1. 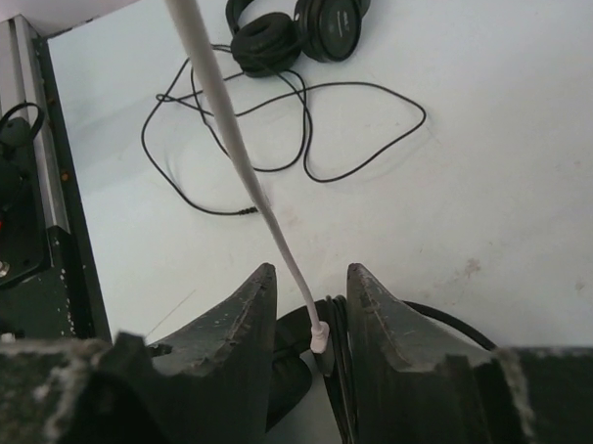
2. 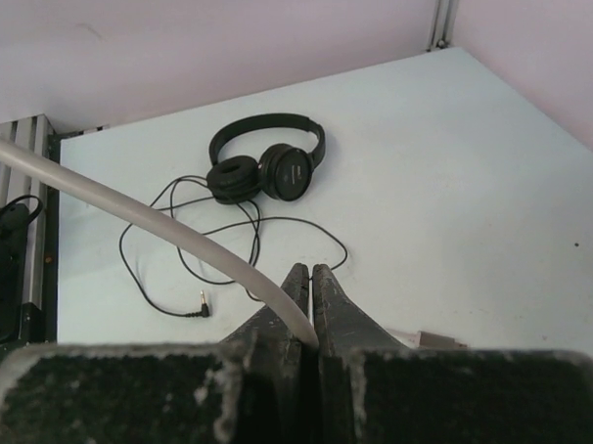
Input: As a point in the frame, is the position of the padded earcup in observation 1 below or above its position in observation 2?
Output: above
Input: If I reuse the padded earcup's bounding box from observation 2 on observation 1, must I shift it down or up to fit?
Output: up
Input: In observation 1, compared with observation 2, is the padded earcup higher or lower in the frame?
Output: higher
